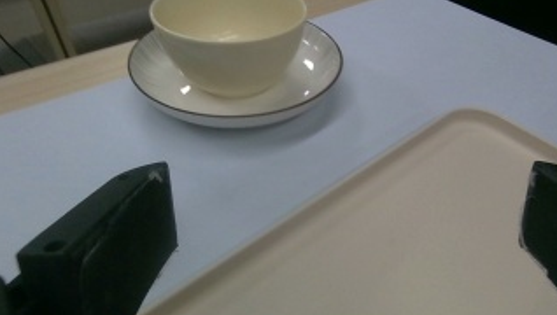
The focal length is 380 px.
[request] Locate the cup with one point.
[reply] (228, 28)
